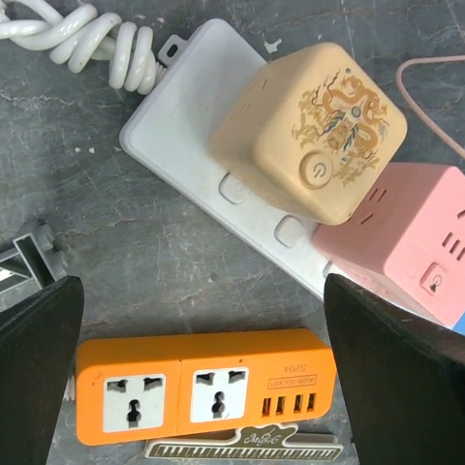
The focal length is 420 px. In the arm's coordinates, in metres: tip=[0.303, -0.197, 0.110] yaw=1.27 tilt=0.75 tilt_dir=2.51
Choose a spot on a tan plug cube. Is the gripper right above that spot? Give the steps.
Tan plug cube: pixel (310, 135)
Where the gripper would land: (153, 235)
Error right in the image ~ 0.046 m
Error up in the image ~ 0.053 m
Image right, in the arm's axes = (cos(yaw), sin(yaw)) = (cos(1.27), sin(1.27)) = (0.296, 0.955)
Image up, in the arm's axes = (-sin(yaw), cos(yaw)) = (-0.955, 0.296)
Move = error right * image right + error up * image up = 0.046 * (0.296, 0.955) + 0.053 * (-0.955, 0.296) = (-0.037, 0.060) m
New position = tip + move = (0.303, -0.197) + (-0.037, 0.060) = (0.266, -0.137) m
Distance to move = sqrt((-0.037)**2 + 0.060**2) = 0.070 m
Lined up (within 0.02 m)? 0.070 >= 0.02, so no
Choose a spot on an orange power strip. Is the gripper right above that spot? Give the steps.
Orange power strip: pixel (165, 387)
Where the gripper would land: (153, 235)
Error right in the image ~ 0.000 m
Error up in the image ~ -0.081 m
Image right, in the arm's axes = (cos(yaw), sin(yaw)) = (cos(1.27), sin(1.27)) = (0.296, 0.955)
Image up, in the arm's axes = (-sin(yaw), cos(yaw)) = (-0.955, 0.296)
Move = error right * image right + error up * image up = 0.000 * (0.296, 0.955) + (-0.081) * (-0.955, 0.296) = (0.077, -0.024) m
New position = tip + move = (0.303, -0.197) + (0.077, -0.024) = (0.380, -0.221) m
Distance to move = sqrt(0.077**2 + (-0.024)**2) = 0.081 m
Lined up (within 0.02 m)? 0.081 >= 0.02, so no
